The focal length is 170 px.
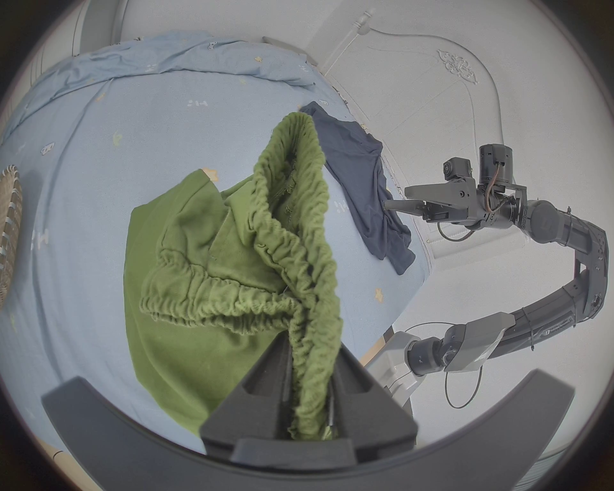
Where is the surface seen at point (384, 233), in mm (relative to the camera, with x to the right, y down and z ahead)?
(223, -35, 447)

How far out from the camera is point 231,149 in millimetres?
293

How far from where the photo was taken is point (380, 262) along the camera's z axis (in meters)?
0.423

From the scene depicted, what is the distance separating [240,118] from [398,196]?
0.644 metres

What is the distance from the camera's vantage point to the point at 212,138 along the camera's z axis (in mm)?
277

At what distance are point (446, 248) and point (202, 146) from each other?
2.867 feet

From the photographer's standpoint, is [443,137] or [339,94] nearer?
[443,137]

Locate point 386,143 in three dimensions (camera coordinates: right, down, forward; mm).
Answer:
(386, -493, 674)

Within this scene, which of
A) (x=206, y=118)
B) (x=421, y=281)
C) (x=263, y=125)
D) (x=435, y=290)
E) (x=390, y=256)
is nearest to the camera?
(x=206, y=118)

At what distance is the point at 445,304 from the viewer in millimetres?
593

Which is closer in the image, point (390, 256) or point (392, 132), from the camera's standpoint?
point (390, 256)

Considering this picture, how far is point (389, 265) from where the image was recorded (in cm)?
44.2

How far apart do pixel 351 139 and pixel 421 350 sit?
71.1 centimetres

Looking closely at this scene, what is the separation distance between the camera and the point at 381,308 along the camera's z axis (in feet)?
1.230

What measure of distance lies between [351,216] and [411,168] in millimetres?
480

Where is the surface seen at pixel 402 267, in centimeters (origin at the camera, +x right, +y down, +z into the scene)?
(29.2, 6.6, 46.0)

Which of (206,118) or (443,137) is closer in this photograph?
(206,118)

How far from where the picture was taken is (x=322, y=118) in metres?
0.469

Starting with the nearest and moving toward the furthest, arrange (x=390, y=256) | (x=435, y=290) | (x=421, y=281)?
1. (x=390, y=256)
2. (x=421, y=281)
3. (x=435, y=290)

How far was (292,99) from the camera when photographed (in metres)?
0.473

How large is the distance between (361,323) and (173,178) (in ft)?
1.497

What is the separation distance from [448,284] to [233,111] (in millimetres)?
982

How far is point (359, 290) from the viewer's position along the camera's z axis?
13.97 inches
